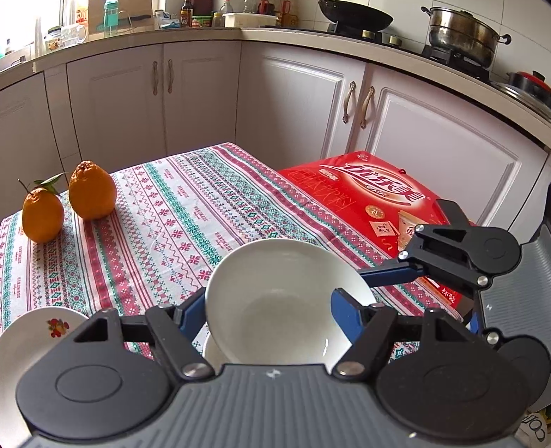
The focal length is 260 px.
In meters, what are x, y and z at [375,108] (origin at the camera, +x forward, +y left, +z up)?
(0.711, -0.307, 0.356)

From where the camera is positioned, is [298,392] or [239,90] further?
[239,90]

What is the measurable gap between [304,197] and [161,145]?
0.844 metres

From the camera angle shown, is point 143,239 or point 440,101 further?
point 440,101

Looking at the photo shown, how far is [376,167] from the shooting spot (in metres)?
0.622

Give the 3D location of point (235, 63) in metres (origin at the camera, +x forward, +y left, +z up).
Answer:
(1.024, 0.178, 0.729)

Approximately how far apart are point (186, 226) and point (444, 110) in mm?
686

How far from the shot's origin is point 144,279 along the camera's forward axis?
0.931 ft

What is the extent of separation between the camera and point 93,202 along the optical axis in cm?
31.7

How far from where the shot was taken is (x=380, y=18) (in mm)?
714

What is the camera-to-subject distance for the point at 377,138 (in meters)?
0.751

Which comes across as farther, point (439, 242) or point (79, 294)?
point (79, 294)

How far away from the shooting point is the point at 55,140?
0.668 m

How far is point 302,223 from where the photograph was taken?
40.3 centimetres

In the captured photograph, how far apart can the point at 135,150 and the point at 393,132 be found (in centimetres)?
96.6

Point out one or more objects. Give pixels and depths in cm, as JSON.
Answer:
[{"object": "red carton", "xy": [379, 205], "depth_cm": 49.1}, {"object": "white bowl", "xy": [276, 311], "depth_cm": 17.3}, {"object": "tablecloth", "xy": [192, 219], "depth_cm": 37.7}]

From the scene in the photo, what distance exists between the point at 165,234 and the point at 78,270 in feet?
0.453

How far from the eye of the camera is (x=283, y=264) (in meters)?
0.184
